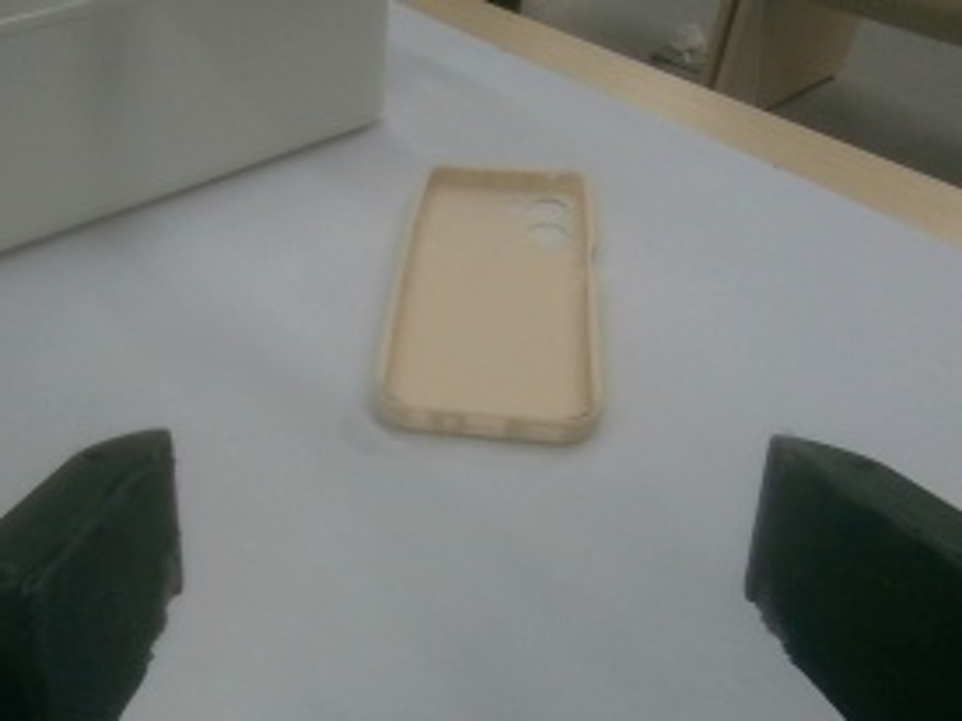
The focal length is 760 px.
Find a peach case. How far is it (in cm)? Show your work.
Position in the image: (498, 302)
Edges: (389, 300), (595, 309)
Span in the image = √((595 - 389)² + (309 - 300)²) = 206 px
True span ≈ 8.4 cm
Distance = focal length × true span / span in the image = 760 × 8.4 / 206 = 31.0 cm
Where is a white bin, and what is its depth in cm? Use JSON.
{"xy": [29, 106], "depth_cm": 30.6}
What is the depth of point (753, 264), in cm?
33.4
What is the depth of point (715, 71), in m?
1.689
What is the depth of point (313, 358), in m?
0.295
